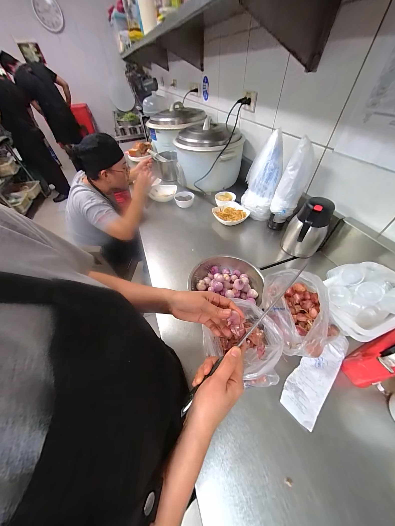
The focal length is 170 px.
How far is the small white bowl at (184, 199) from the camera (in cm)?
95.8
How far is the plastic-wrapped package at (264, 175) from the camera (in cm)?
75.9
